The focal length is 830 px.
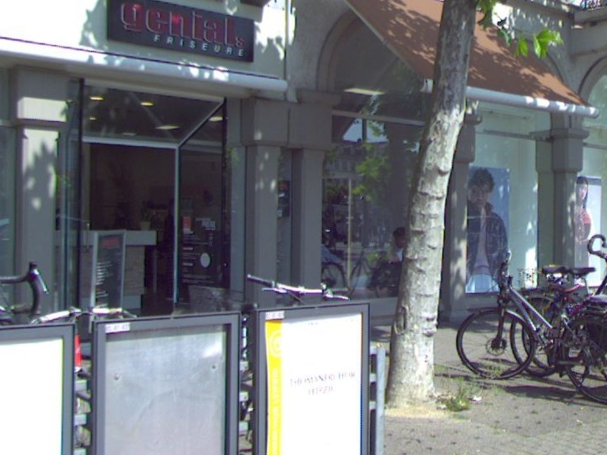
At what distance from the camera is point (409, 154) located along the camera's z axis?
11628 mm

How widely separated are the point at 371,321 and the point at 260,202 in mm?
5143

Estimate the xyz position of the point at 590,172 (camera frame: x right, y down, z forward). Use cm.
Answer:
(514, -95, 1440)

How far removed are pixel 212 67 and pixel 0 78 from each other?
2006mm

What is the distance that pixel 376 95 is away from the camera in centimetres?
1186

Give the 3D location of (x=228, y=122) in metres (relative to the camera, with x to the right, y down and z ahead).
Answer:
(-0.83, -1.15, 9.51)

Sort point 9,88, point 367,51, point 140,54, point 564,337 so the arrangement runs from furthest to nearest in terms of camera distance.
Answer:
point 367,51 > point 140,54 > point 9,88 > point 564,337

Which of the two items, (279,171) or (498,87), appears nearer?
(498,87)

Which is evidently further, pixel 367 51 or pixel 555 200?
pixel 555 200

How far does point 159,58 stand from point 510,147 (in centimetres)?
681

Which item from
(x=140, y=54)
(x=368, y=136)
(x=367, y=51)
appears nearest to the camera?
(x=140, y=54)

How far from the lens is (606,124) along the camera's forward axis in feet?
47.5

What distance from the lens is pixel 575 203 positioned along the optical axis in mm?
12587

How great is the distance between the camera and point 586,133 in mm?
12535

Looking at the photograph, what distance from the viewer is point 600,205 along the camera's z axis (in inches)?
557

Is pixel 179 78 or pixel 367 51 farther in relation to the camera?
pixel 367 51

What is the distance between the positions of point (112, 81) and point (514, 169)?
23.5ft

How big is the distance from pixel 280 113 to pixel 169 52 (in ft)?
4.54

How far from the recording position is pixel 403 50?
26.8ft

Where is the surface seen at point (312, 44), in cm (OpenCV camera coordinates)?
(13, -204, 961)

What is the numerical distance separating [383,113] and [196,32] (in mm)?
2807

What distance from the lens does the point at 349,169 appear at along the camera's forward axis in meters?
13.0

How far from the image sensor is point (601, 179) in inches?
559
